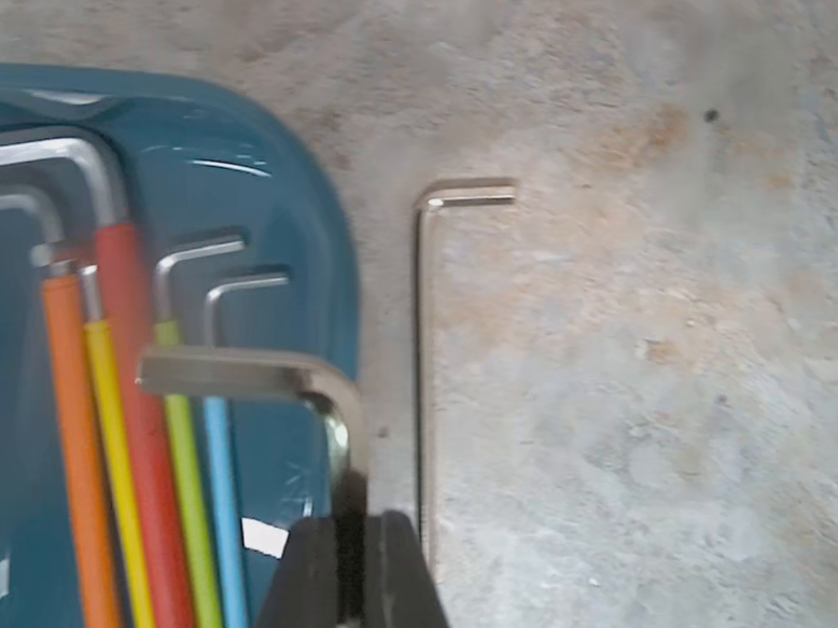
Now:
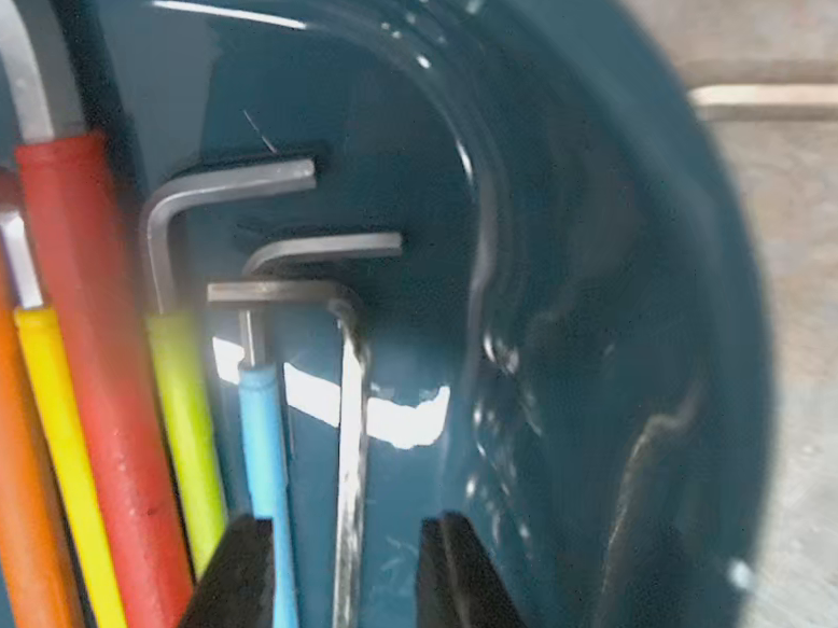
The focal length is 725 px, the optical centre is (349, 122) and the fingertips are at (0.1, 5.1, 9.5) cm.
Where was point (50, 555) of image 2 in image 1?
[93, 469]
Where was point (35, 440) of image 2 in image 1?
[90, 396]
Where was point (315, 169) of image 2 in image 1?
[241, 240]
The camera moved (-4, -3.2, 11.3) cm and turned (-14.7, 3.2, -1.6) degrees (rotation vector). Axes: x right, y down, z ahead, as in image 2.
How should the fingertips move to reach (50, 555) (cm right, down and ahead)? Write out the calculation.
Match in image 1: (93, 469)
Lens distortion: small
With the camera's turn undone = (93, 469) rotated by (14.7, -3.2, 1.6) degrees = (63, 259)
Parallax in y = 259 - 555 = -296 px
Pixels from centre = 259 - 122 = 137 px
Depth = (focal length * move down - pixels from centre * move ahead) / parallax = (725 * (-3.2) - 137 * 11.3) / (-296) = (-2320 - 1548.1) / (-296) = -3868.1 / (-296) = 13.1 cm
Right of the camera ~ -5.4 cm
Down from the camera ~ 7.3 cm
From the fingertips = (right, down, depth) - fingertips = (-5.4, 7.3, 13.1) - (0.1, 5.1, 9.5) = (-5.5, 2.2, 3.6) cm
Is that point where the fingertips would close? no
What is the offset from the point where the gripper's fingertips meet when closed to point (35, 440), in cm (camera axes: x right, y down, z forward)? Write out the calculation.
Match in image 1: (90, 396)
Lens distortion: small
With the camera's turn undone = (90, 396) rotated by (14.7, -3.2, 1.6) degrees = (55, 194)
Parallax in y = 194 - 440 = -246 px
Pixels from centre = 194 - 122 = 72 px
Depth = (focal length * move down - pixels from centre * move ahead) / parallax = (725 * (-3.2) - 72 * 11.3) / (-246) = (-2320 - 813.6) / (-246) = -3133.6 / (-246) = 12.7 cm
Right of the camera ~ -5.5 cm
Down from the camera ~ 5.2 cm
From the fingertips = (right, down, depth) - fingertips = (-5.5, 5.2, 12.7) - (0.1, 5.1, 9.5) = (-5.6, 0.1, 3.2) cm
Is that point where the fingertips would close? no
